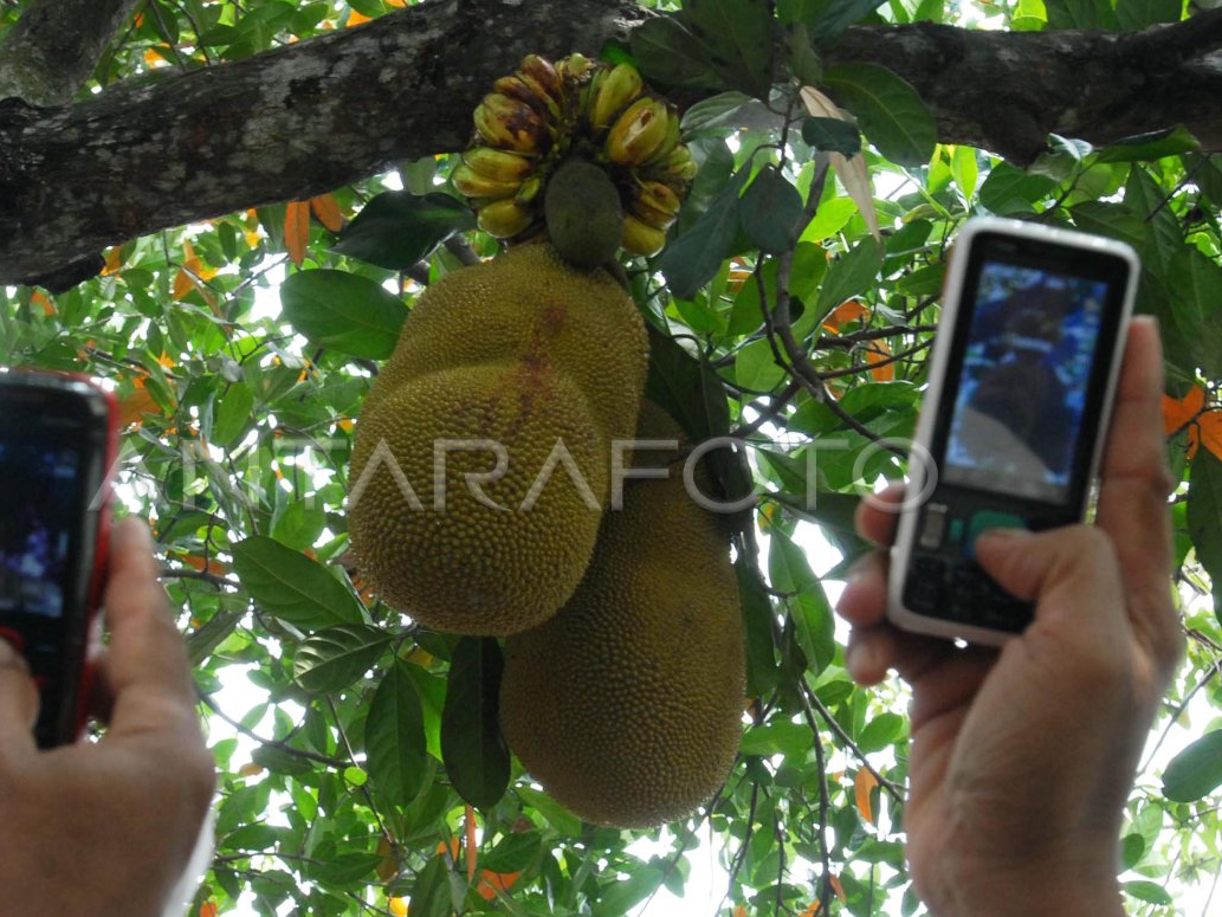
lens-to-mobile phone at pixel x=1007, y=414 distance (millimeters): 534
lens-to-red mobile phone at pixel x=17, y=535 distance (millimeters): 510
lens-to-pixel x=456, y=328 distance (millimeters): 722
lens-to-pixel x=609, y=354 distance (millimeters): 725
